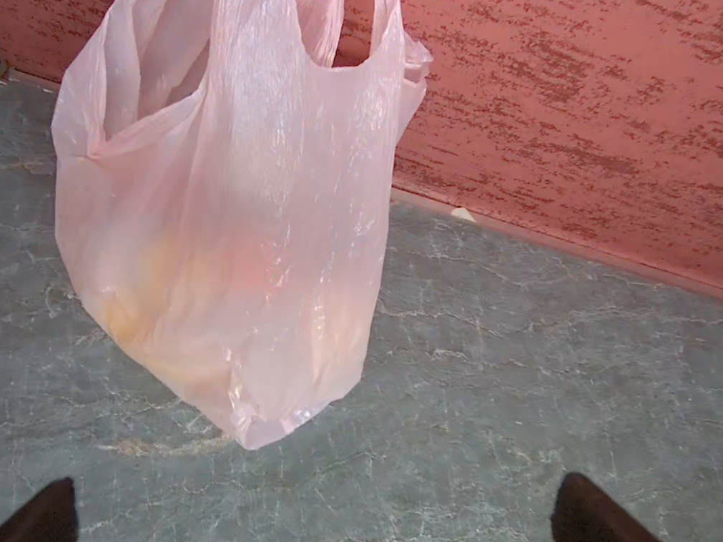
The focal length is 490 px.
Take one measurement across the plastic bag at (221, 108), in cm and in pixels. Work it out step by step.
Physical size ≈ 21.9 cm
Edge pixels: (65, 73), (396, 148)
Size in the image = sqrt((396 - 65)^2 + (148 - 73)^2) = 339 px
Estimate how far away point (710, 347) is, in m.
0.600
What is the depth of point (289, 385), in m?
0.336
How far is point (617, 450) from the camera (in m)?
0.497
